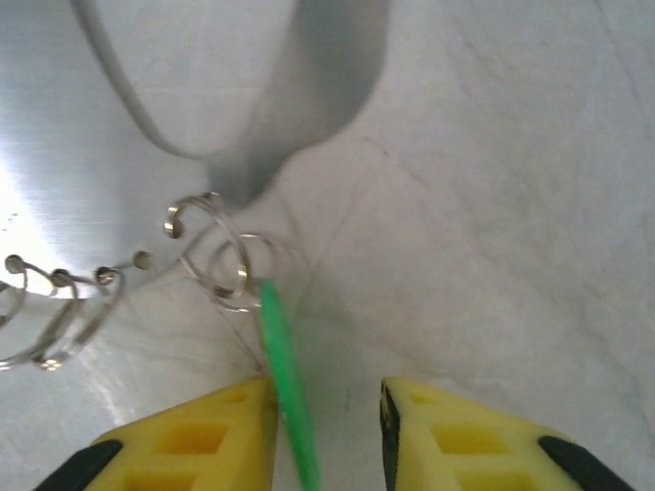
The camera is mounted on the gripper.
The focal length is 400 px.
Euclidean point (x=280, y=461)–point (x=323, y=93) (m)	0.088
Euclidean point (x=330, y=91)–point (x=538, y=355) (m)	0.083
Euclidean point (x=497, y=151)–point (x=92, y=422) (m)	0.115
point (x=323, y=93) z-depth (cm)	8.9
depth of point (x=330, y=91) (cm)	8.9
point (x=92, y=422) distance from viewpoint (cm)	9.4
